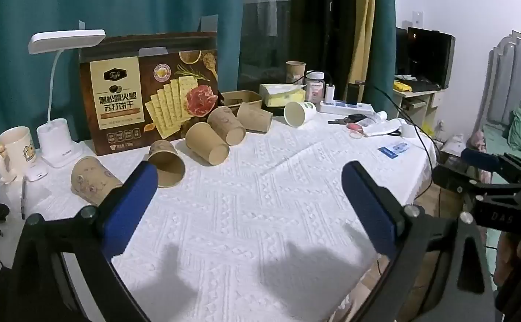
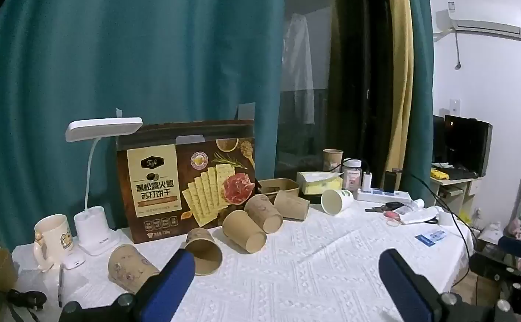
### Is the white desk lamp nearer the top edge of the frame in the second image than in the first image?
No

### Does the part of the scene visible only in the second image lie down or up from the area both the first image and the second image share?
Up

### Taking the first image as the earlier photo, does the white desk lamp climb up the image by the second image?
No

